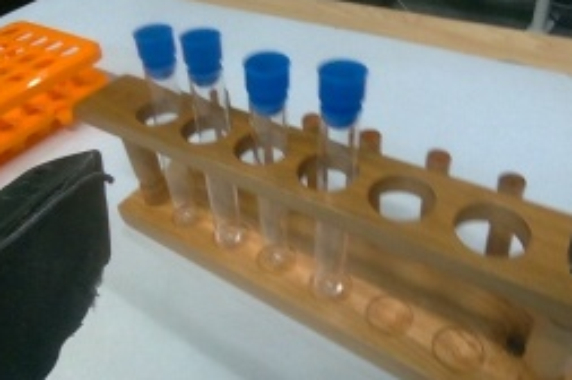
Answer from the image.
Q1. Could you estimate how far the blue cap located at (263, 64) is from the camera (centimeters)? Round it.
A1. 17 cm

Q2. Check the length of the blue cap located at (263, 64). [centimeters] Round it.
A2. 2 cm

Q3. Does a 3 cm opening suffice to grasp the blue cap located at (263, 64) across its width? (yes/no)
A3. Yes

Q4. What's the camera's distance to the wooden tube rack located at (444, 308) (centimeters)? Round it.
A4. 21 cm

